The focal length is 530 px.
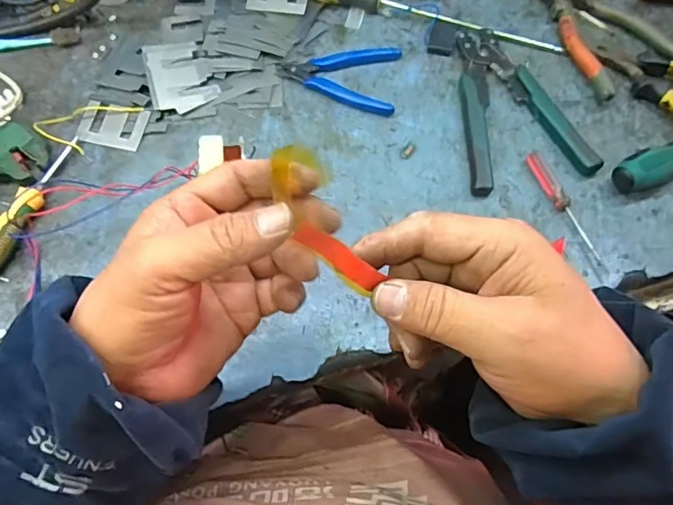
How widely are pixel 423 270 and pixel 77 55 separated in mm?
481

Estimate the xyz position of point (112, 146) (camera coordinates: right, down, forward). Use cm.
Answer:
(-21.6, -10.2, 49.0)

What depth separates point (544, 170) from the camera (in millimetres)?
467

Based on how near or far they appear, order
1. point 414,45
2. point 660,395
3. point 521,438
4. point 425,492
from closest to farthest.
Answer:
point 660,395
point 521,438
point 425,492
point 414,45

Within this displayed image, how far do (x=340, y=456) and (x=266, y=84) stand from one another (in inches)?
13.92

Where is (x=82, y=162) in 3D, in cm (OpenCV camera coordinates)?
(-24.2, -8.6, 48.4)

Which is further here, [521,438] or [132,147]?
[132,147]

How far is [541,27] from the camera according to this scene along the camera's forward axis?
1.825ft

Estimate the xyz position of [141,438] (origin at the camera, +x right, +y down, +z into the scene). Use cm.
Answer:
(-8.4, 8.0, 22.7)

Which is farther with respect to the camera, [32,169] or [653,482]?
[32,169]

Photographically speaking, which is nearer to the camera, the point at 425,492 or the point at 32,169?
the point at 425,492

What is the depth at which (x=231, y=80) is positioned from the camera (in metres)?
0.519

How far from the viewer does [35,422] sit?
8.94 inches

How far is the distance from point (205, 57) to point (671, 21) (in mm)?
489

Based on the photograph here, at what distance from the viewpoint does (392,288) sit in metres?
0.255

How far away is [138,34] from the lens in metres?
0.548

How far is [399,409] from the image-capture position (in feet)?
1.881

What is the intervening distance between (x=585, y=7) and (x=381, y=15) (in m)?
0.211

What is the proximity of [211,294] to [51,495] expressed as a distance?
0.380 feet

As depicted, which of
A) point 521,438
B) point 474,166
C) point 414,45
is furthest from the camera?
point 414,45

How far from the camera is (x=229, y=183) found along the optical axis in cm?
27.4

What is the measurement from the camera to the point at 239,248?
227 mm

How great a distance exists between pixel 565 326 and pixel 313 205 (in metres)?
0.128
